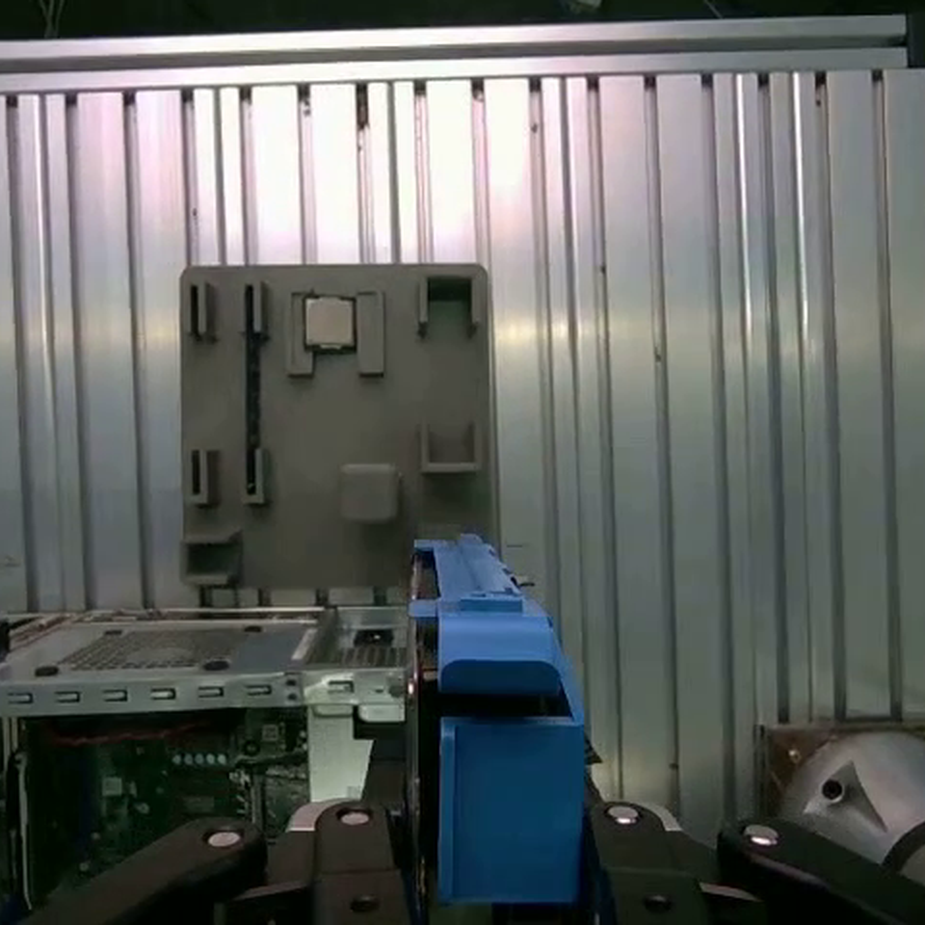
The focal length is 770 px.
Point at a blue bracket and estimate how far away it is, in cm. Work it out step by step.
Pixel: (513, 781)
Opposite edges: (441, 727), (583, 713)
Size in pixels = √((583 - 441)² + (727 - 713)²) = 143 px
Actual size ≈ 2.2 cm
Distance = focal length · actual size / size in pixels = 770 · 2.2 / 143 = 11.8 cm
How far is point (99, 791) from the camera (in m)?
0.507
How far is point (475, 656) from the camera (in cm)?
11.3
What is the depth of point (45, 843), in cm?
45.1
